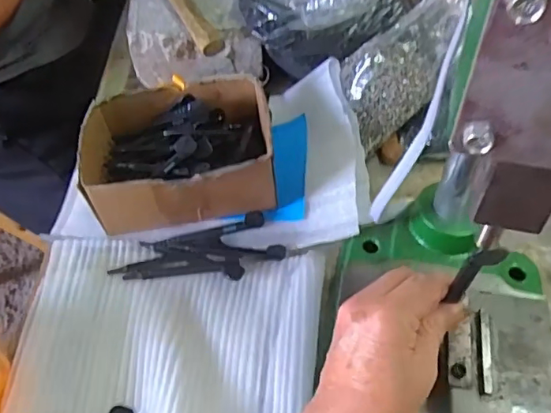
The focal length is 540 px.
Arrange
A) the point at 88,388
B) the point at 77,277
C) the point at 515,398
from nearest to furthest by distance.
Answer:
the point at 515,398
the point at 88,388
the point at 77,277

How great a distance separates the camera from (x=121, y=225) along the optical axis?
1.555 ft

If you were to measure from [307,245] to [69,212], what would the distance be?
22.4 cm

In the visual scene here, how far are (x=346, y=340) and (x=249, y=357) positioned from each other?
125mm

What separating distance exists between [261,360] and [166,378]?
7.0 cm

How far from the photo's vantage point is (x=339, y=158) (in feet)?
1.606

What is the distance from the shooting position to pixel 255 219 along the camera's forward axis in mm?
479

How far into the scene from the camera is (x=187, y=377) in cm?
39.2

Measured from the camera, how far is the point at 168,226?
48.5cm

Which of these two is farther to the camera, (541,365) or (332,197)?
(332,197)

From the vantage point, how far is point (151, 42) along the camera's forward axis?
1.819ft

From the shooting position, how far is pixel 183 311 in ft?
1.423

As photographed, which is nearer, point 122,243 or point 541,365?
point 541,365

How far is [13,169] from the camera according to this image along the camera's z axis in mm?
682

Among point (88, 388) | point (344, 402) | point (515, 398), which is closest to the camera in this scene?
point (344, 402)

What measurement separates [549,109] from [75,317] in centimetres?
37.8

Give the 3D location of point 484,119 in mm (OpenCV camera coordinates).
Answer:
(77, -32, 195)

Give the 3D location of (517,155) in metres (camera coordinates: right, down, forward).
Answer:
(0.093, -0.019, 0.204)

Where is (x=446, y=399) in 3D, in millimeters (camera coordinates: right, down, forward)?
(110, 124, 345)

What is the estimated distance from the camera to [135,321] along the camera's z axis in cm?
43.5

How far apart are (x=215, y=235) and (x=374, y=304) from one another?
21.1cm

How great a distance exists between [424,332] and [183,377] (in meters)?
0.181

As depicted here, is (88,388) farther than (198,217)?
No
